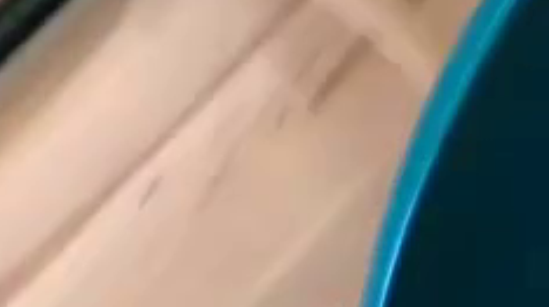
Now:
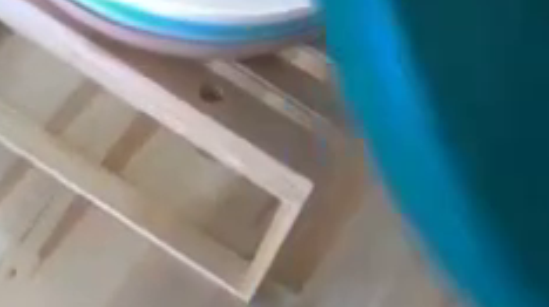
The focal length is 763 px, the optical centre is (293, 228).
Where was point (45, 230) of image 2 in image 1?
[321, 74]
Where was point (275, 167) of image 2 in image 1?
out of view
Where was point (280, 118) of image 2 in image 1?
out of view
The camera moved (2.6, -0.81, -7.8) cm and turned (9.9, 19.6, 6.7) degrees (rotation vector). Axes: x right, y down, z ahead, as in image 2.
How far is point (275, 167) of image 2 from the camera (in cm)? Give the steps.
In image 1: out of view, so can't triangulate
Estimated depth ≈ 30.8 cm
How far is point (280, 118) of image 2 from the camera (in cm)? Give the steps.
In image 1: out of view, so can't triangulate
Estimated depth ≈ 31.3 cm
